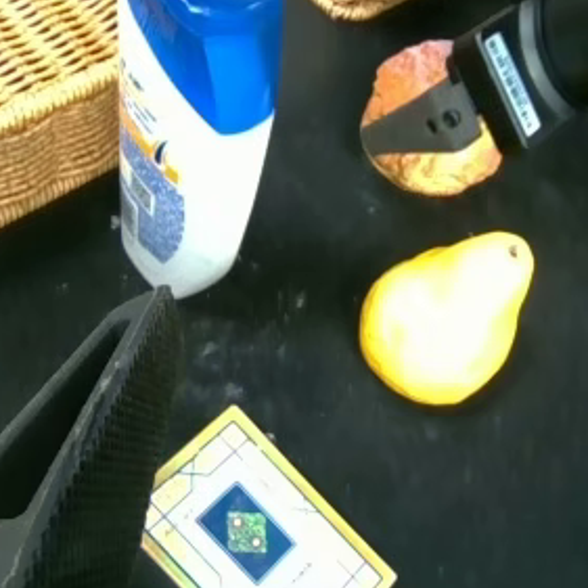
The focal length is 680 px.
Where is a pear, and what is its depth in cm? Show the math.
Location: (442, 321)
Opposite edges: (415, 402), (462, 240)
Span in pixels = sqrt((462 - 415)**2 + (402 - 240)**2) = 169 px
Physical span ~ 7.5 cm
Depth = focal length * physical span / span in pixels = 680 * 7.5 / 169 = 30.2 cm
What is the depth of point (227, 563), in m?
0.254
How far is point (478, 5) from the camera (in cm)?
43.6
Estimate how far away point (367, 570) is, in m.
0.271
